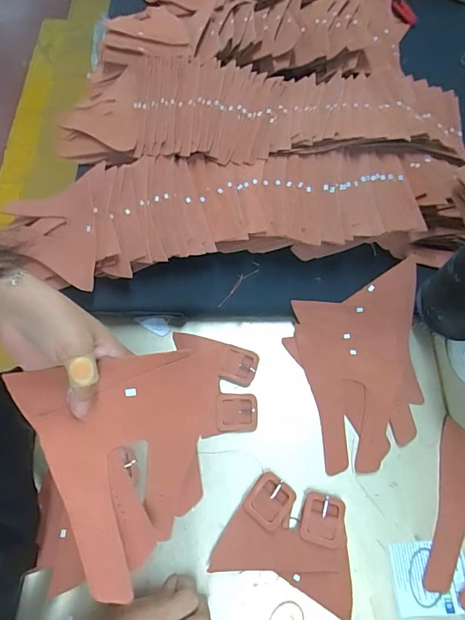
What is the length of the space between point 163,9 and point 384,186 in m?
0.570

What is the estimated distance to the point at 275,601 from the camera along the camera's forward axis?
0.440 meters

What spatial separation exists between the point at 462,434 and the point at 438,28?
736 mm

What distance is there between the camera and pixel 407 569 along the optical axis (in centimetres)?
44.7

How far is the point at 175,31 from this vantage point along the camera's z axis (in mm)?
723

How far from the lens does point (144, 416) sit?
0.325 meters

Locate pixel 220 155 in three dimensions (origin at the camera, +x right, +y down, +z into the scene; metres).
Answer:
(-0.018, -0.224, 0.597)

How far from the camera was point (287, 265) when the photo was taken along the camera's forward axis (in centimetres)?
57.1

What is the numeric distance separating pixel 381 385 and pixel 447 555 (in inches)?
7.89

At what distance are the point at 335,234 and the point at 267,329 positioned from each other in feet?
0.515

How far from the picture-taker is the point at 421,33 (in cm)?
76.0

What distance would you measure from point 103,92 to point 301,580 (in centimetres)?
74.9

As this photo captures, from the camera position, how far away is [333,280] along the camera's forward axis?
556 mm

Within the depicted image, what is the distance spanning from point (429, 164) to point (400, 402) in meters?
0.335

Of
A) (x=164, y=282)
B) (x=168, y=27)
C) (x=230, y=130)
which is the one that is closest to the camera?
(x=164, y=282)

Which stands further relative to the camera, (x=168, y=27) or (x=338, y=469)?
(x=168, y=27)

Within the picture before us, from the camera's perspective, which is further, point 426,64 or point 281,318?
point 426,64

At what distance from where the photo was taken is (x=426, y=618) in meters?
0.428

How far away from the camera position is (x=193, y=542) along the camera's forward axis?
46.2cm

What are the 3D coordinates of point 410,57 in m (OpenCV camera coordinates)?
(0.326, -0.461, 0.747)

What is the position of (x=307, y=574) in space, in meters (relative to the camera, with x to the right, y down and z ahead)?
(0.084, 0.293, 0.443)

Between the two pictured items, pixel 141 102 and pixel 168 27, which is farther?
pixel 168 27

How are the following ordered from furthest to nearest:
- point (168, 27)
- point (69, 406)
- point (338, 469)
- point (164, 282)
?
point (168, 27) → point (164, 282) → point (338, 469) → point (69, 406)
